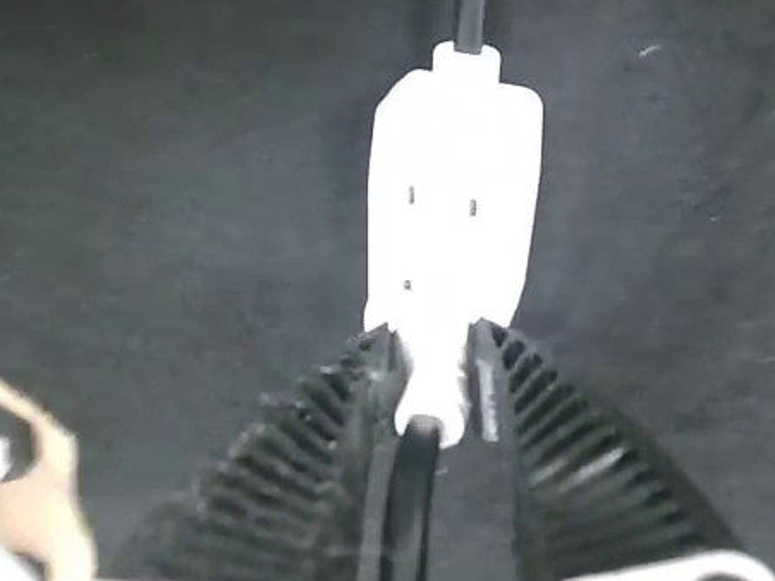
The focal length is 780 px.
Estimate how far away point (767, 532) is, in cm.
20.5
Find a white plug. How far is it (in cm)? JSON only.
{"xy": [457, 133], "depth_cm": 13.6}
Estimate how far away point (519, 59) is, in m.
0.148
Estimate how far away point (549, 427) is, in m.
0.103
